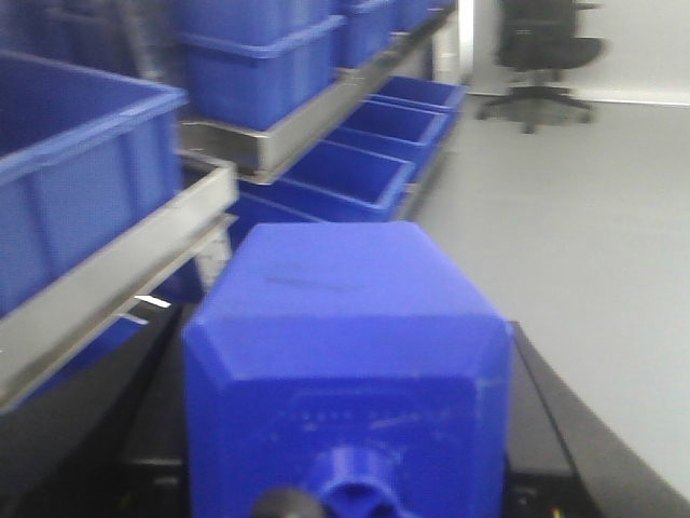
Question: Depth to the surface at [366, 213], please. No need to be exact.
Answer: Estimated at 151 centimetres.

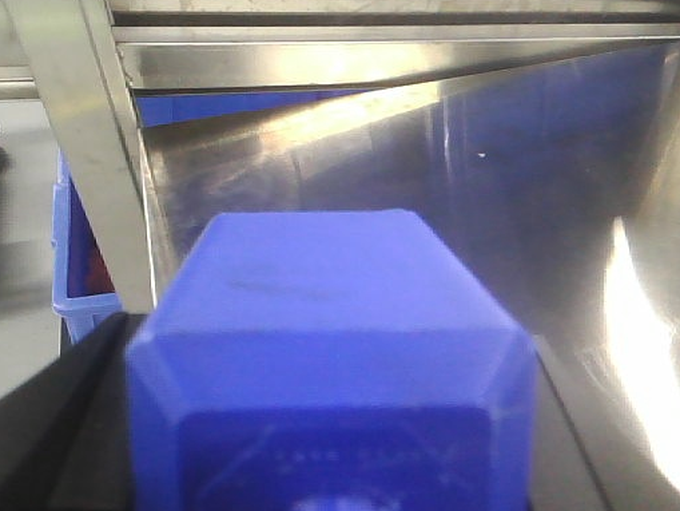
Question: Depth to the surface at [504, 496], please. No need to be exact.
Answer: Estimated at 7 centimetres.

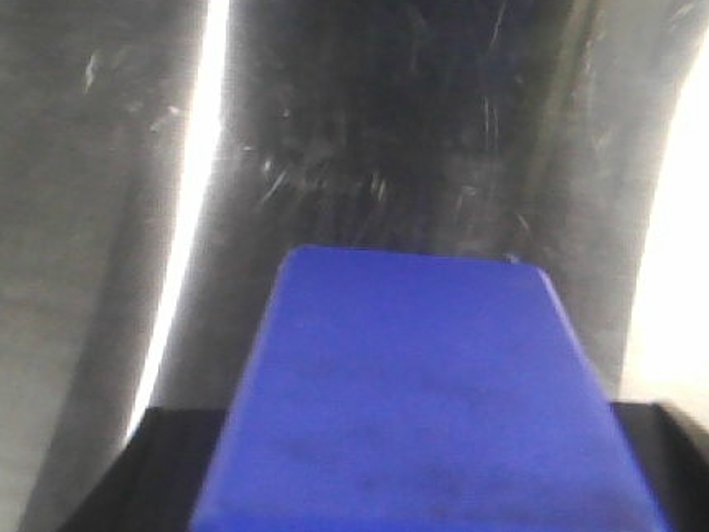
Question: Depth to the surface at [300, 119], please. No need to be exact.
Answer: Estimated at 26 centimetres.

